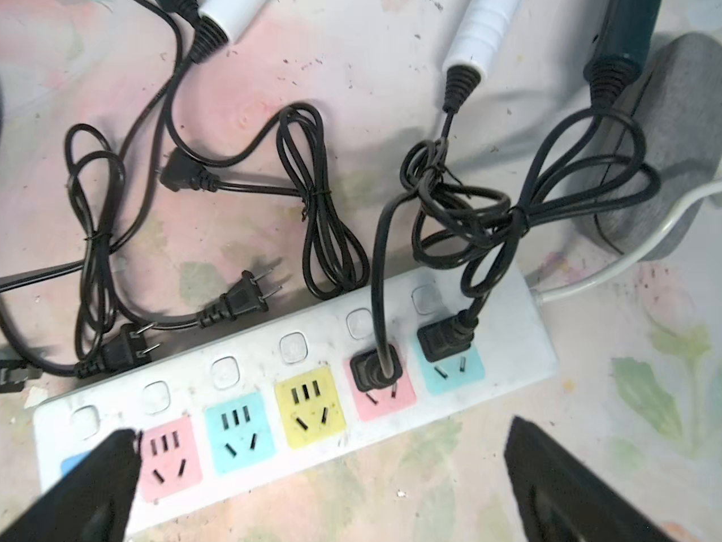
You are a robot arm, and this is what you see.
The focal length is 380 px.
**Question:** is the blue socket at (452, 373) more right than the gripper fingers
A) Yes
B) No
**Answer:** A

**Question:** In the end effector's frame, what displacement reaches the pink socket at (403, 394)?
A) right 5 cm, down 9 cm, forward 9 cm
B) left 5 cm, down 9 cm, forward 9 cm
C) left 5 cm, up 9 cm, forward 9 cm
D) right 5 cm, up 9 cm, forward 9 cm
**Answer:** A

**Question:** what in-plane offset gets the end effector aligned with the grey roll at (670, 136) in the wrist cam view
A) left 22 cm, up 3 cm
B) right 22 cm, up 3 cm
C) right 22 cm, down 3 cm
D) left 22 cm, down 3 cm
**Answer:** B

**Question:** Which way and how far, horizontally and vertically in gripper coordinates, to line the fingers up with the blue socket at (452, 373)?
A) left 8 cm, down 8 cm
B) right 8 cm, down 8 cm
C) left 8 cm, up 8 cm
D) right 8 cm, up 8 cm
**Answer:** B

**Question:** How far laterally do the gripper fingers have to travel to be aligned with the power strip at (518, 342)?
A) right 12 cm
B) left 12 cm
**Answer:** A

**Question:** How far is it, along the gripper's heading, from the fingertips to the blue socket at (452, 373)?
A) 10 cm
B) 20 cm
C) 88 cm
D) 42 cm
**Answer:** A

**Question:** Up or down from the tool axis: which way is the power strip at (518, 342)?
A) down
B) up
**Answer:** A

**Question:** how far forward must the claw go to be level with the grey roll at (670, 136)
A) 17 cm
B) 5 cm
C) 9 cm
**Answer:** A

